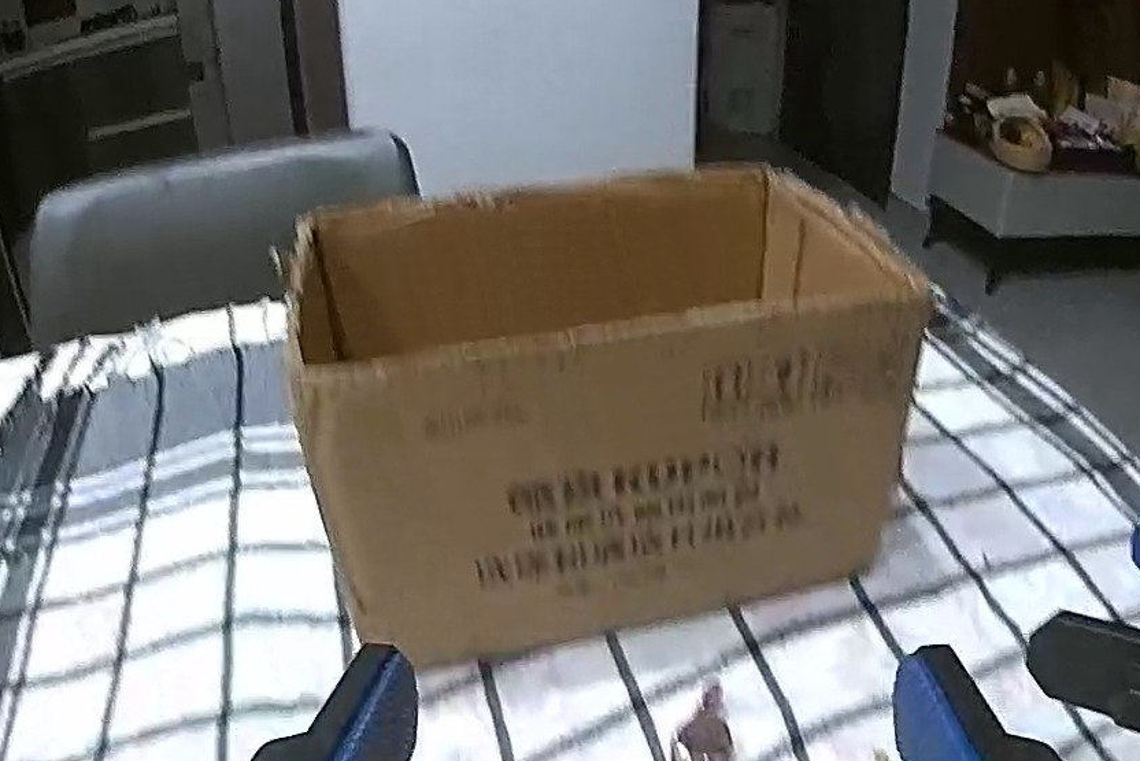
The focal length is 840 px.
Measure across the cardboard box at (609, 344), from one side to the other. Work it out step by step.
Actual size ≈ 20.2 cm
Edges: (593, 186), (639, 622)
Apparent size = √((639 − 593)² + (622 − 186)²) = 438 px
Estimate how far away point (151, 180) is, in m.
0.609
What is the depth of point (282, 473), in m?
0.444
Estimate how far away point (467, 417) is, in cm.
26.7
